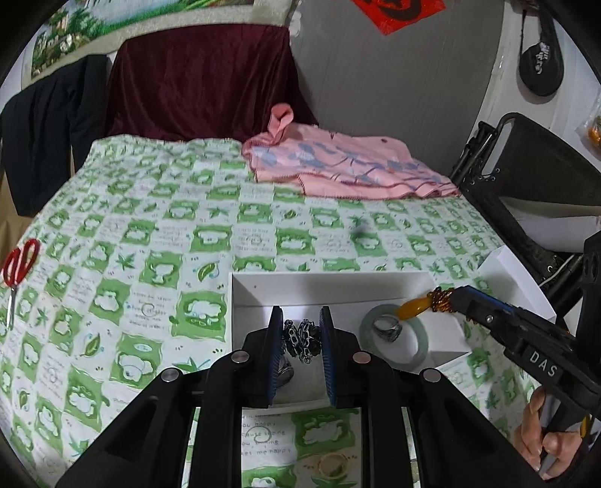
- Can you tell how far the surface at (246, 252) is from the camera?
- 24 cm.
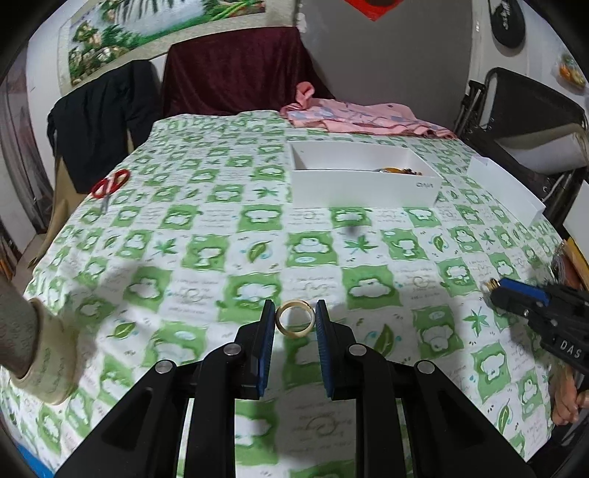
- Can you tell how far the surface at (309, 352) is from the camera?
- 13 cm.
